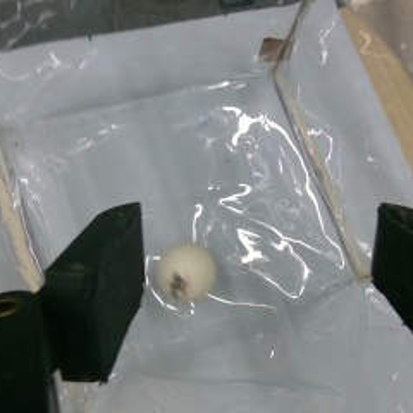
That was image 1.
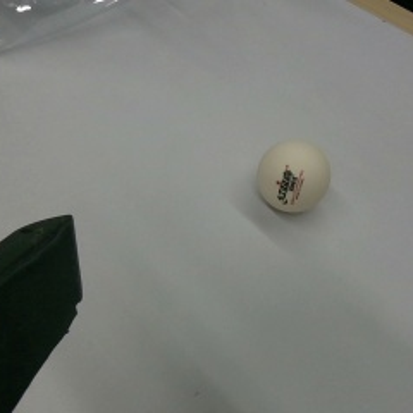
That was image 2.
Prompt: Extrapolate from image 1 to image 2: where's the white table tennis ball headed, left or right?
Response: Right

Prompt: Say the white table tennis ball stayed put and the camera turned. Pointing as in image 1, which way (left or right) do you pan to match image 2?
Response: Left

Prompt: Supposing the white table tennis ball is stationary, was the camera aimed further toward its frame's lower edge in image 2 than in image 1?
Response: Yes

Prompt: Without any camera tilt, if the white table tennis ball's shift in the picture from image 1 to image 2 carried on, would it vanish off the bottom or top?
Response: Top

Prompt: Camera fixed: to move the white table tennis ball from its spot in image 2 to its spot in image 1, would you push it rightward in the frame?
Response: No

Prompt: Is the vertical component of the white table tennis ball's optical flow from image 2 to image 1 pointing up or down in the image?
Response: Down

